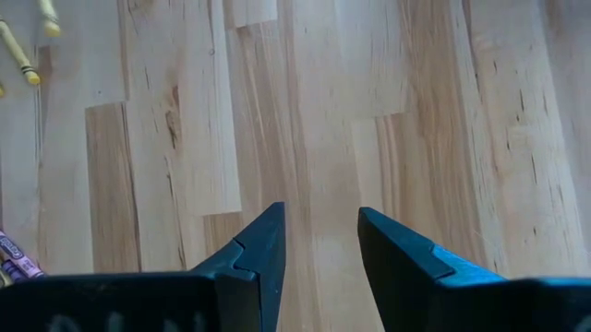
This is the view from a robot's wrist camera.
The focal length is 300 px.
Q1. Calling sorted(objects, key=lambda o: o.y) on pixel coordinates with y pointing down, which is first, the purple crayon seen at (9, 266) or the yellow crayon seen at (28, 69)?
A1. The yellow crayon.

Q2. With y measured downward from the top of the image, whose center has the higher y number, the yellow crayon seen at (28, 69) or the purple crayon seen at (9, 266)?
A2. The purple crayon.

